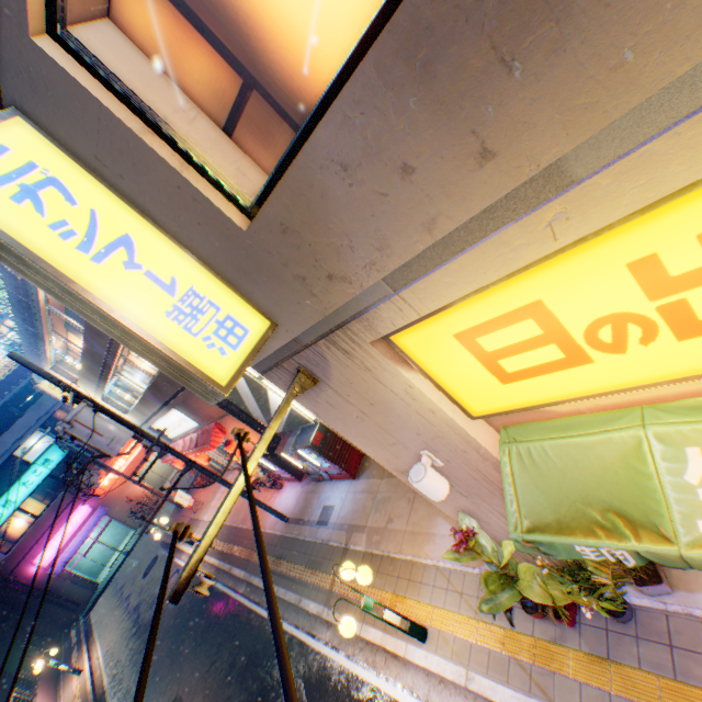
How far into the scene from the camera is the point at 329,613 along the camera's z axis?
867cm

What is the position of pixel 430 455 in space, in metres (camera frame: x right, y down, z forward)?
(0.97, 1.28, 4.29)

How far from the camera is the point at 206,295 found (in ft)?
10.2

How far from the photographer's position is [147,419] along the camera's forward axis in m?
19.8

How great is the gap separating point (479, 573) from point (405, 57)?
25.5 feet

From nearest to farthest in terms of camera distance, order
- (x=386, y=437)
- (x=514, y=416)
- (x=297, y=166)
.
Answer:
(x=297, y=166), (x=514, y=416), (x=386, y=437)

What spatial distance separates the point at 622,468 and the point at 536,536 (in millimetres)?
942

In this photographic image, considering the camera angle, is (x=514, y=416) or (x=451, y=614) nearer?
(x=514, y=416)

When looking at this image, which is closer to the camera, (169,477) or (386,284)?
(386,284)

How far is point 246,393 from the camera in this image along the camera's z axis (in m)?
11.4

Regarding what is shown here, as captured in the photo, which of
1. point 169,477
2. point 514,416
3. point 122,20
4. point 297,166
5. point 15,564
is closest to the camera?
point 297,166

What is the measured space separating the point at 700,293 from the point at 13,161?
4.53 meters

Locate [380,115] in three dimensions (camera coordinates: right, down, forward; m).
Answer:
(0.15, -1.19, 1.78)

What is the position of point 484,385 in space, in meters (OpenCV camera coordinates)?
(1.21, 0.31, 3.19)

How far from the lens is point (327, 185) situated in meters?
2.17

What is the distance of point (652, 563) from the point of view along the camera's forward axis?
4.68m

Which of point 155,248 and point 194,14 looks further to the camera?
point 155,248

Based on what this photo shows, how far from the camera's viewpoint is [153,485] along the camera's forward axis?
3481 centimetres

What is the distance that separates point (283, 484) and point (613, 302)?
15.1m

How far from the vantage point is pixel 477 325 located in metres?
2.70

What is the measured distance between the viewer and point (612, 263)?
2.01m

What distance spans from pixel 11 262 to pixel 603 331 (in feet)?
13.8

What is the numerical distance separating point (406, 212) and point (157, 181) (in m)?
1.93
